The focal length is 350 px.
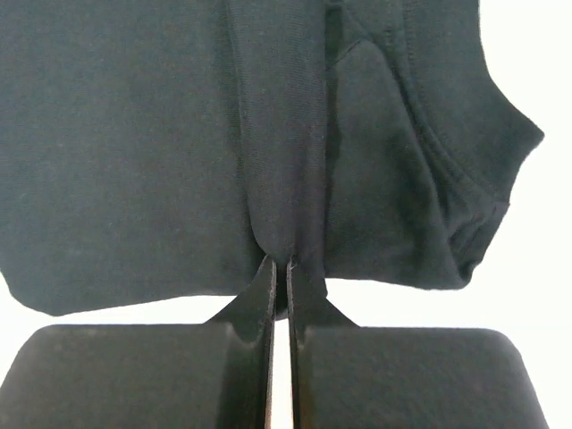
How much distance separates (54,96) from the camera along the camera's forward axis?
0.510ft

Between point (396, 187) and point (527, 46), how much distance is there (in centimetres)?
6.7

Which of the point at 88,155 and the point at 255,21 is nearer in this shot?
the point at 255,21

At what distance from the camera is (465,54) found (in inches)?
4.97

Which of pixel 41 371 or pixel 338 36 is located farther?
pixel 338 36

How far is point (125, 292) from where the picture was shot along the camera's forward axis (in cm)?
18.1

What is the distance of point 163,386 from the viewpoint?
0.031 meters

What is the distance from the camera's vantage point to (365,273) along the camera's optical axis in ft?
0.496

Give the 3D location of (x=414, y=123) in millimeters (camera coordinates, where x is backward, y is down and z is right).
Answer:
(-132, -36, 48)

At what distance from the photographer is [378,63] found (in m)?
0.127

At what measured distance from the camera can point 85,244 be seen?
176 mm

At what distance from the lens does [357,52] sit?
128 millimetres

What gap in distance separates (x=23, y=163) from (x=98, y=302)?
0.079 meters

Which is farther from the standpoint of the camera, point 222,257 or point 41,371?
point 222,257

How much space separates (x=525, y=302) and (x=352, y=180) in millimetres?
88

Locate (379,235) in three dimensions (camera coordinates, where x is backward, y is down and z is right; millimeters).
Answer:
(-145, 7, 38)

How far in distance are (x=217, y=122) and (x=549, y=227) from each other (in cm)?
13.7
